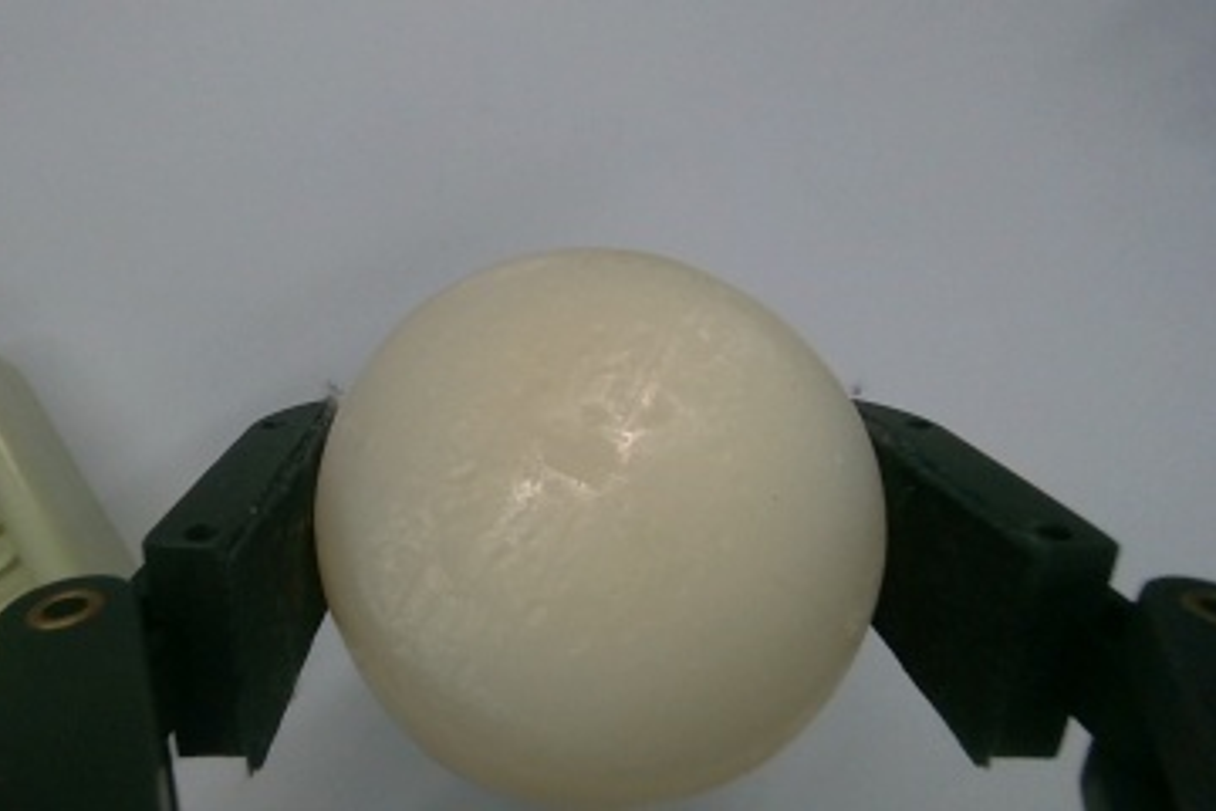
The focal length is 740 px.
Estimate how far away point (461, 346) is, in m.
0.08
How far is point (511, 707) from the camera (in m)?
0.07
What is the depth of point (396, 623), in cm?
7.1
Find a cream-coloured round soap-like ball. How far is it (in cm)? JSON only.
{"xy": [602, 505], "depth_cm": 7.0}
